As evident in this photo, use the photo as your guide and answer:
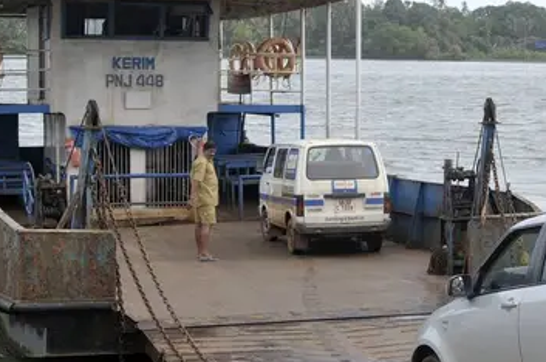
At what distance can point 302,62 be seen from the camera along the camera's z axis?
884 inches

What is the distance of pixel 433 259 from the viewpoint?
1535 centimetres

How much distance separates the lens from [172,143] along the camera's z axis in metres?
21.1

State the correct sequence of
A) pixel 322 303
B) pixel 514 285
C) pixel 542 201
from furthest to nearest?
pixel 542 201
pixel 322 303
pixel 514 285

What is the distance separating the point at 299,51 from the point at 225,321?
38.1ft

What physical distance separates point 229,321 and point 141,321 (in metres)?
0.84

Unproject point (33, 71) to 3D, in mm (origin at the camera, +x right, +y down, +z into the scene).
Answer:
(-4219, -1924, 23210)

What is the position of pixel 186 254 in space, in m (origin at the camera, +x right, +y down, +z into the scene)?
(-1.13, 0.96, 17.14)

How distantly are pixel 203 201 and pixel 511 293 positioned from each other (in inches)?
344

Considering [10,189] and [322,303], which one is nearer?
[322,303]

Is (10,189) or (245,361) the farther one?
(10,189)

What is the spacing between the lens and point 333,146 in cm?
1726

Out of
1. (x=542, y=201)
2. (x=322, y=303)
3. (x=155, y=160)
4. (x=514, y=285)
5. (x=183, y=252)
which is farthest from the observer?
(x=542, y=201)

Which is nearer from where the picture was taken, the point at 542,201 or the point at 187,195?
the point at 187,195

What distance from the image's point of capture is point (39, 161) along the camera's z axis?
26.0 m

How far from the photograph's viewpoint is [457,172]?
15.9 m

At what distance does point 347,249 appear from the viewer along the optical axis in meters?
17.8

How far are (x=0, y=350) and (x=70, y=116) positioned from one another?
6364mm

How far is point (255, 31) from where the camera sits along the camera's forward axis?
6303 centimetres

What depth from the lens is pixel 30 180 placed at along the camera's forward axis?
69.5 ft

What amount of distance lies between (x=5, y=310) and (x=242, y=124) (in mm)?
12436

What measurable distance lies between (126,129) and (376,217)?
5.52 m

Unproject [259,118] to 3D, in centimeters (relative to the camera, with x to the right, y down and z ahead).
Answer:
(-75, -340, 7084)
